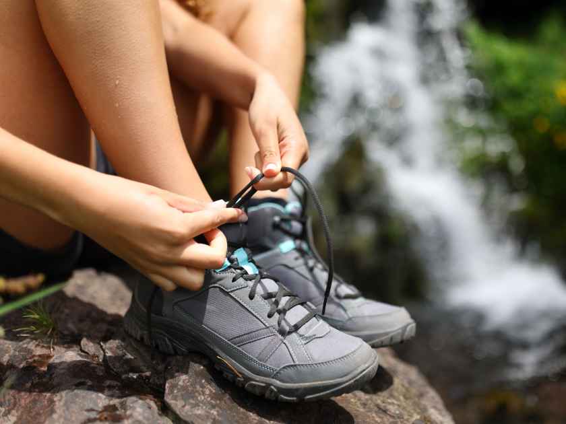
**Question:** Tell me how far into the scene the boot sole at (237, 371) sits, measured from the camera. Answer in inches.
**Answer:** 34.1 inches

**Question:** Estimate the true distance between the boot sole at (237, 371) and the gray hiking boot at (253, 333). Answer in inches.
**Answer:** 1.6 inches

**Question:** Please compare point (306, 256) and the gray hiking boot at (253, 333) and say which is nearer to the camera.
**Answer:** the gray hiking boot at (253, 333)

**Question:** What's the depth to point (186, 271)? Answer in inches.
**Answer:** 32.2 inches

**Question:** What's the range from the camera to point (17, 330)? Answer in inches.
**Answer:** 38.1 inches

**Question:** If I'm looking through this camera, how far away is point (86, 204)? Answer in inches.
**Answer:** 30.4 inches

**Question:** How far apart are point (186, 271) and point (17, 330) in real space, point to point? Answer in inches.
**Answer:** 10.3 inches

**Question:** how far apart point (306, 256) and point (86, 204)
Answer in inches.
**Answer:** 12.5 inches

